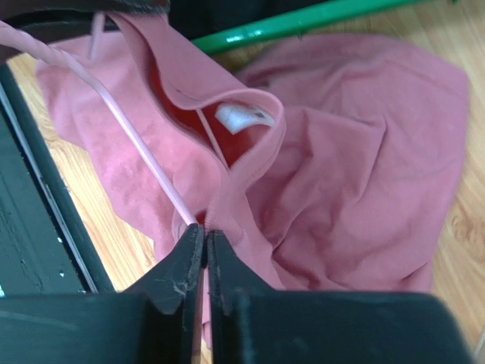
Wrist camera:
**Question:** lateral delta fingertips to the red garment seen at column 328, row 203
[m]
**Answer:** The arm's lateral step to align the jaws with the red garment is 0.11 metres to the right.

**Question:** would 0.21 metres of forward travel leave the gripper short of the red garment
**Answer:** No.

